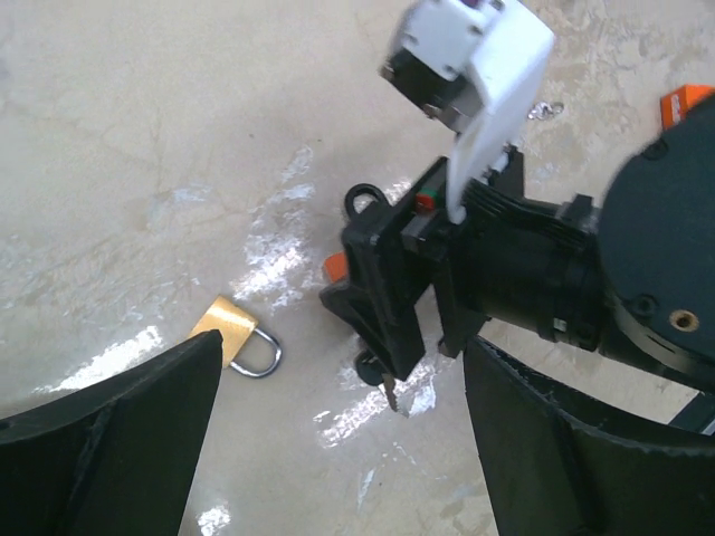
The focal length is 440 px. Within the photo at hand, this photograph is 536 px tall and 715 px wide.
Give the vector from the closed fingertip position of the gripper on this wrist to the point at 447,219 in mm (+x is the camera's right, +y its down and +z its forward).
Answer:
(41, -45, 24)

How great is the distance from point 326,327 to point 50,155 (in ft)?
0.67

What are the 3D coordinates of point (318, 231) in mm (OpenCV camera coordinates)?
(-32, -28, 303)

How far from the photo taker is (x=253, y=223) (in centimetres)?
29.3

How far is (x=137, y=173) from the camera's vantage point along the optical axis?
0.918 feet

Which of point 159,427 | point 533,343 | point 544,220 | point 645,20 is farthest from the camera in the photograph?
point 645,20

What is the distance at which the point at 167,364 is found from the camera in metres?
0.11

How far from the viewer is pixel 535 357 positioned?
0.33m

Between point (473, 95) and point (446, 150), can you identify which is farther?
point (446, 150)

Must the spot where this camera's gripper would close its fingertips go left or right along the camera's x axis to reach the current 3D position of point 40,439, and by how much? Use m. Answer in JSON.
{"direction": "left", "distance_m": 0.041}

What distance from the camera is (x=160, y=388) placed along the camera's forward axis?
0.335 ft

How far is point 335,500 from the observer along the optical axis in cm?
28.3

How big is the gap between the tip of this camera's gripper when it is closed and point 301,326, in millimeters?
148

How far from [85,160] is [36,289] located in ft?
0.28

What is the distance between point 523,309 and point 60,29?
330 mm

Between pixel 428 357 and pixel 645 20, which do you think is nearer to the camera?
pixel 428 357

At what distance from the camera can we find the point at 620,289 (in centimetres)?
9.7

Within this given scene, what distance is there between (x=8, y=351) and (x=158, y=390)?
0.22 metres

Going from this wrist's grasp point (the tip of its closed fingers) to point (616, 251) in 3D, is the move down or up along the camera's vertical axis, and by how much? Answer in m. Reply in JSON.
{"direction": "up", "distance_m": 0.029}

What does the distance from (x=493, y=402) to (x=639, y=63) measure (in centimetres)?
41.4

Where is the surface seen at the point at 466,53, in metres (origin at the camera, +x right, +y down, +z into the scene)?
(0.031, -0.067, 0.132)

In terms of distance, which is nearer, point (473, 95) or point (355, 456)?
point (473, 95)

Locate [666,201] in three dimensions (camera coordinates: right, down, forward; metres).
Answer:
(0.065, -0.015, 0.093)

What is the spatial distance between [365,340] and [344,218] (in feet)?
0.32

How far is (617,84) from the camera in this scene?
1.247 feet

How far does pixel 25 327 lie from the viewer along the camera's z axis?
0.26 meters

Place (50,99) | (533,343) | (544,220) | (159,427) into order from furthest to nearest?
(533,343), (50,99), (544,220), (159,427)
